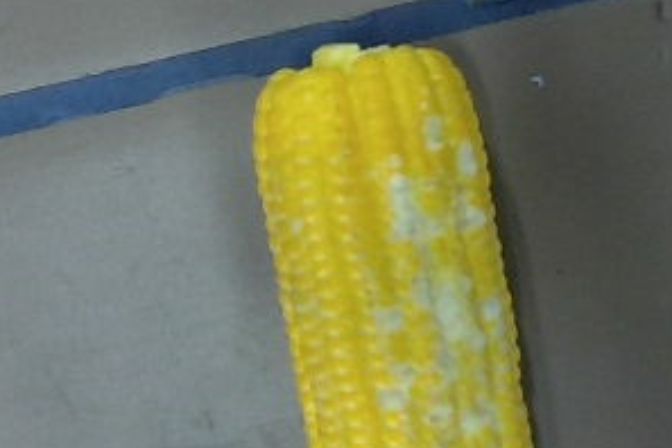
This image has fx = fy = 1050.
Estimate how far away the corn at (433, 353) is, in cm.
23.4
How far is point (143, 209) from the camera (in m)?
0.264
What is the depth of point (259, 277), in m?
0.264
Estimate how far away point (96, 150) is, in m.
0.263
